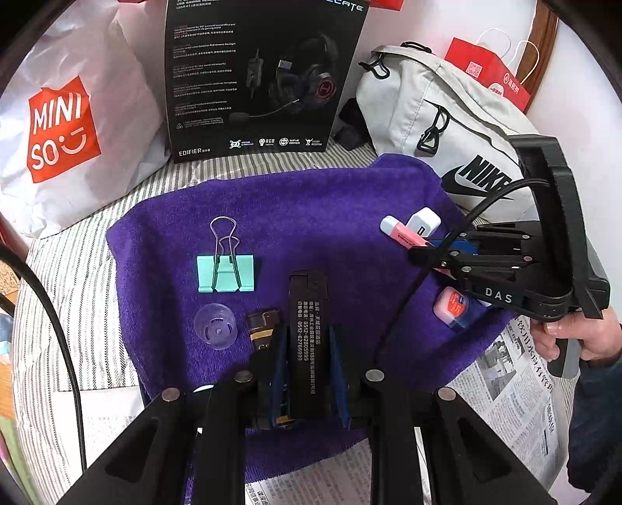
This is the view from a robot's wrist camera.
### Give the depth of the point at (261, 385) relative to the camera.
75 millimeters

### Tell me the distance between the camera and the point at (316, 348).
112 millimeters

### How far from the camera would you say the point at (427, 136) is?
233 millimeters

### How far is the point at (316, 348) from the point at (429, 274)?
158 millimeters

### what's the real distance the point at (109, 226) to the point at (130, 276)
116 millimeters

### Are the camera and the point at (109, 226) less than 90 millimeters apart?
nope

### In this picture, how far from the camera is the point at (141, 118)?
161 millimeters

### Need depth of the point at (130, 276) from the camera.
127 millimeters

